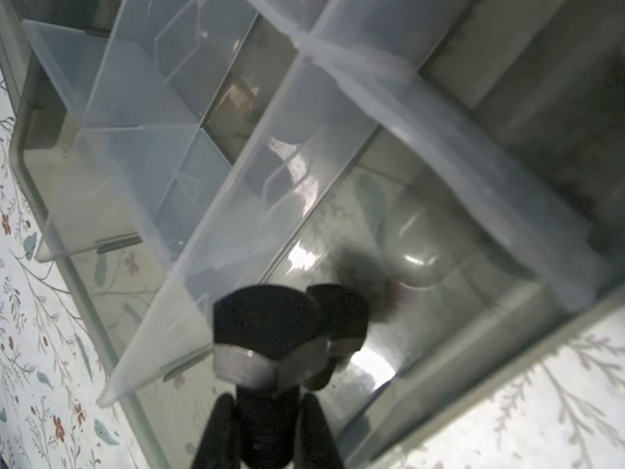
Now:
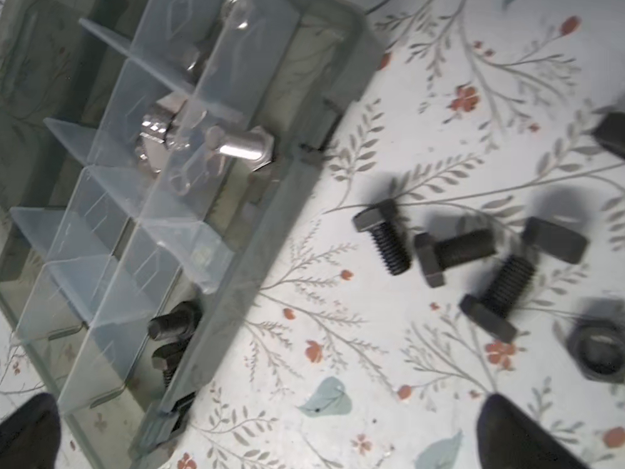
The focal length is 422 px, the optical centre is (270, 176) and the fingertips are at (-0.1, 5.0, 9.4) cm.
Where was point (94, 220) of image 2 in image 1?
[171, 57]
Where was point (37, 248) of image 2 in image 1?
[68, 103]
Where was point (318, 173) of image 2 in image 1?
out of view
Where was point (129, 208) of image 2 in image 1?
[278, 13]
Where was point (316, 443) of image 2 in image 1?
out of view
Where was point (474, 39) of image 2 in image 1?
out of view
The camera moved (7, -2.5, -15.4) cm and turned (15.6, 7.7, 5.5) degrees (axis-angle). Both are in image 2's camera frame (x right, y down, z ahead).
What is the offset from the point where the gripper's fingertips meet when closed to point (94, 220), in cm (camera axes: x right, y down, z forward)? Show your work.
In image 1: (171, 57)
Lens distortion: small, but non-square pixels can throw off triangulation
Depth ≈ 30.3 cm
Right of the camera ≈ -12.6 cm
Down from the camera ≈ 3.0 cm
Offset = (right, down, depth) - fingertips = (-12.6, 3.0, 30.3) - (-0.1, 5.0, 9.4) = (-12.5, -2.0, 20.9) cm
If I closed now, would that point be between the fingertips? no
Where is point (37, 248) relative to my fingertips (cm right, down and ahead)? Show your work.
In image 1: (68, 103)
Lens distortion: small
Corrected for the turn = (68, 103) rotated by (-15.6, -7.7, -5.5) degrees = (-7, 242)
Disparity in x = -7 - 37 = -44 px
Pixels from centre = -7 - 270 = -277 px
Depth = (focal length * move right - pixels from centre * move ahead) / disparity = (422 * 7 - (-277) * (-15.4)) / (-44) = (2954 - 4265.8) / (-44) = -1311.8 / (-44) = 29.8 cm
Right of the camera ≈ -16.5 cm
Down from the camera ≈ 4.8 cm
Offset = (right, down, depth) - fingertips = (-16.5, 4.8, 29.8) - (-0.1, 5.0, 9.4) = (-16.4, -0.2, 20.4) cm
If I closed now, would that point be between the fingertips? no
